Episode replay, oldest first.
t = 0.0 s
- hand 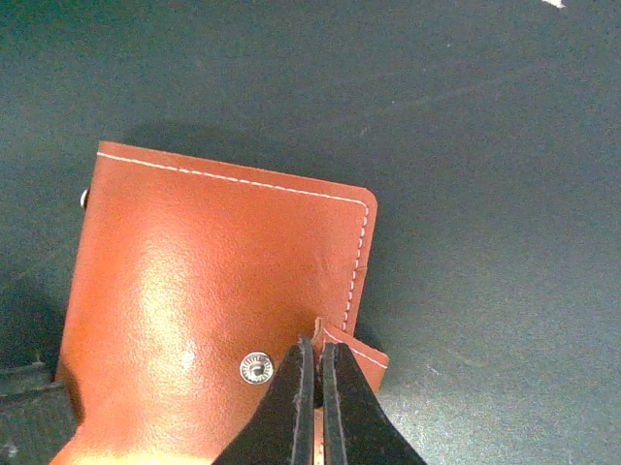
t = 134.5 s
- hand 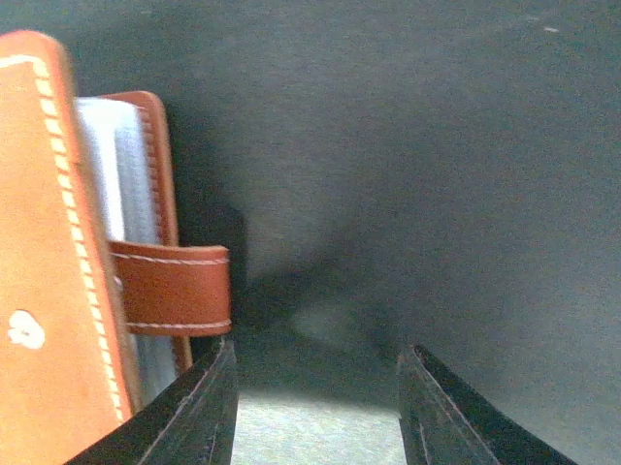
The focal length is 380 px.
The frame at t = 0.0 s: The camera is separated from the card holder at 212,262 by 0.10 m.
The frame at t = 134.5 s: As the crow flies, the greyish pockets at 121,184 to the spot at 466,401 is 0.08 m.
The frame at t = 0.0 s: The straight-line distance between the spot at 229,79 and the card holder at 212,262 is 0.05 m.
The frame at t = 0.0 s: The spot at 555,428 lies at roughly 0.12 m from the camera.
